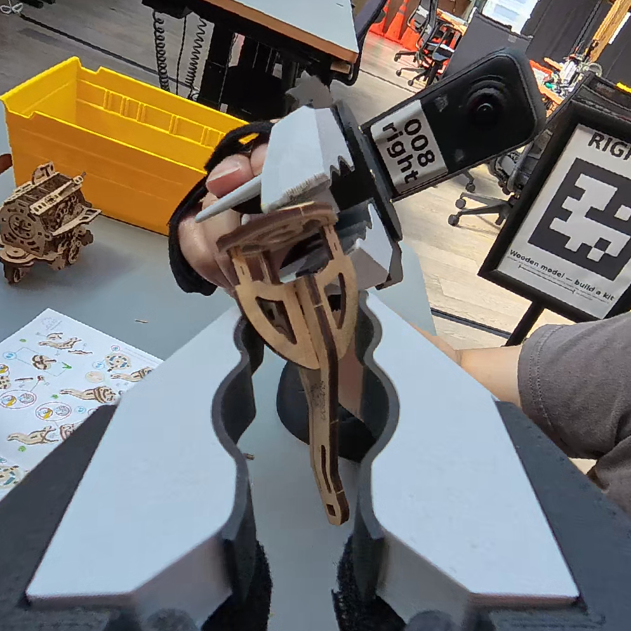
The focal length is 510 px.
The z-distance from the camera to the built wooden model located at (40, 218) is 18 inches.
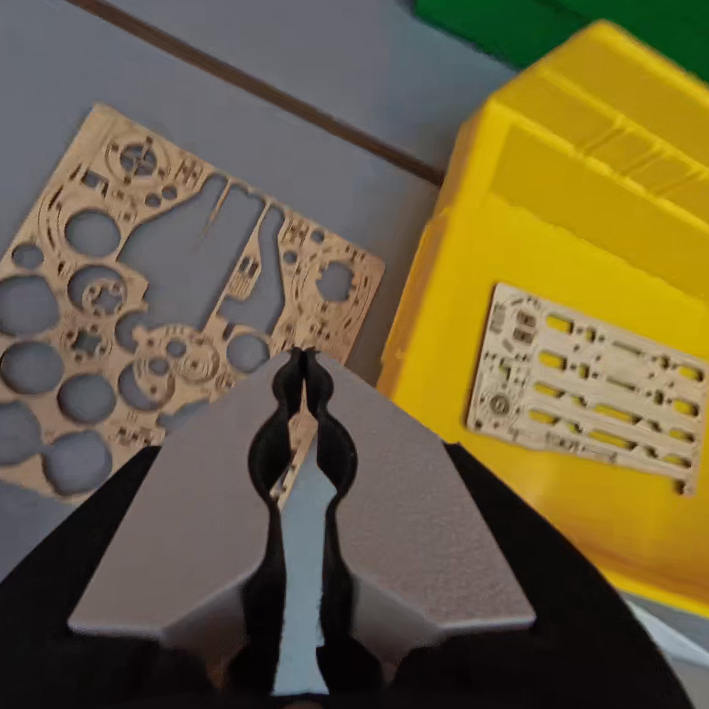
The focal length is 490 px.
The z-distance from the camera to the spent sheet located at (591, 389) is 12 inches.
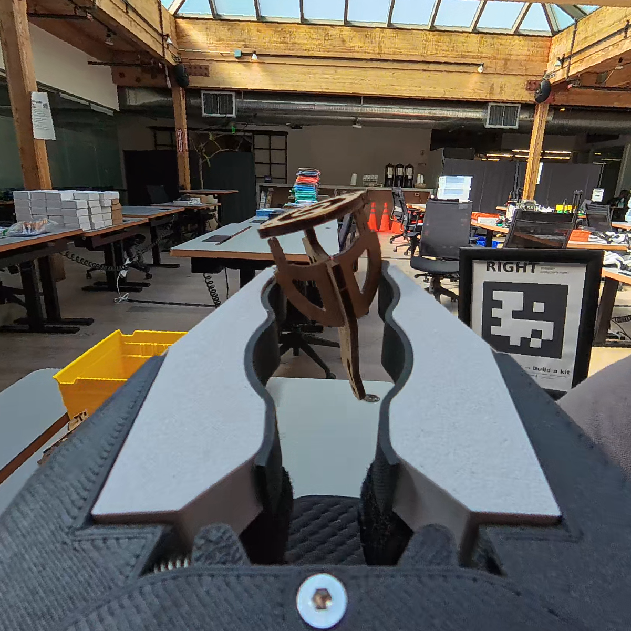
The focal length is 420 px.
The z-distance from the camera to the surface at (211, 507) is 3 inches.
